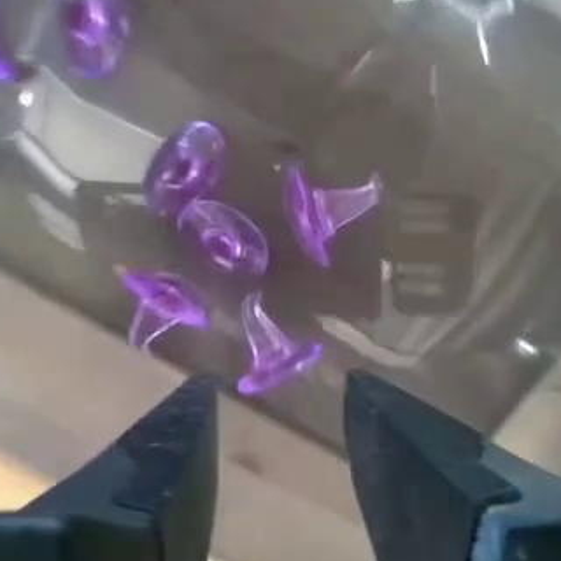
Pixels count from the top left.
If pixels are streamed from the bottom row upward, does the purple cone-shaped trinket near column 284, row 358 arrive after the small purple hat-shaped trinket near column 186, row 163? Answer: no
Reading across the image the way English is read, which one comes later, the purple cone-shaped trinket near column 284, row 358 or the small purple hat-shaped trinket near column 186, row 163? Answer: the purple cone-shaped trinket
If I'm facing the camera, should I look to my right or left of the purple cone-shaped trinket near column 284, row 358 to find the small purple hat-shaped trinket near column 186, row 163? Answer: right
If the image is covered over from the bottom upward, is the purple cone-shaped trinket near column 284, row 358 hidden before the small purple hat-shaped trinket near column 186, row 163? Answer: yes
